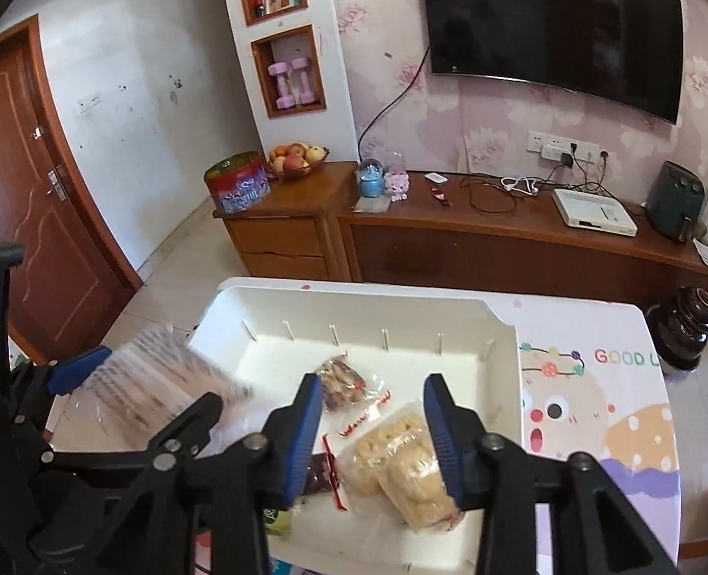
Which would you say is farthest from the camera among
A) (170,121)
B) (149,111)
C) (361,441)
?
(170,121)

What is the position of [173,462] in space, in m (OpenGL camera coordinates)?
(-0.046, -0.043, -0.060)

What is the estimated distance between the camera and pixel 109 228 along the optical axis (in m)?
1.439

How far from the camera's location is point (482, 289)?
115.7 centimetres

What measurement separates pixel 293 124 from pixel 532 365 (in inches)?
49.79

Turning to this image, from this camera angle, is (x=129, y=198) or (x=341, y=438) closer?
(x=341, y=438)

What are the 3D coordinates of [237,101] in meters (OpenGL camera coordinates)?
(-1.026, 1.605, -2.218)

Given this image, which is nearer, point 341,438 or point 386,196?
point 341,438

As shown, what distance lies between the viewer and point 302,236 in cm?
107.9

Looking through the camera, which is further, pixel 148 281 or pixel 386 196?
pixel 148 281

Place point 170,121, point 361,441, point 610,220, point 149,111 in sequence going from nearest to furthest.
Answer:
point 361,441 < point 610,220 < point 149,111 < point 170,121

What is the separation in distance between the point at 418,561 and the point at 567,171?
54.56 inches

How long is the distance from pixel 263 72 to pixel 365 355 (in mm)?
1251

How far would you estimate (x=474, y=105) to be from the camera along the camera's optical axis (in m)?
1.000

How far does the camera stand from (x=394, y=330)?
0.315 meters

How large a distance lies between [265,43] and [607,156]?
1494 millimetres

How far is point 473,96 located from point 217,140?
1999mm

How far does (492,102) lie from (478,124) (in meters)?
0.114

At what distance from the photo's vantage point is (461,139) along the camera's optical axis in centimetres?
112.2

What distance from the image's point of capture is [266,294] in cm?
32.7

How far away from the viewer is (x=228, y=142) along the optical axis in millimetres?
2273

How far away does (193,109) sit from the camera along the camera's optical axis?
1.831m

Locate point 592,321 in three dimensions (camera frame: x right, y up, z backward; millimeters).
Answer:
(300, -40, -308)
